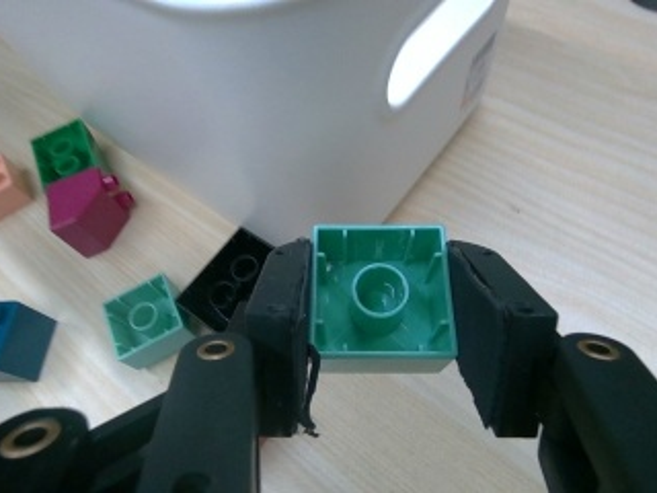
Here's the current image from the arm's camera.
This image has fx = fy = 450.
**Question:** which one is more distant pixel (362,187) or pixel (647,58)
**Answer:** Pixel (647,58).

**Question:** How far does the camera sit from pixel (122,163), in mm? Roughly is fine.
**Answer:** 284 mm.

**Question:** Say whether pixel (362,436) sits closer to the lens than pixel (306,268) does.
**Answer:** No.

**Question:** Depth reading at pixel (272,454), in mm? Roughly is fine.
**Answer:** 191 mm.

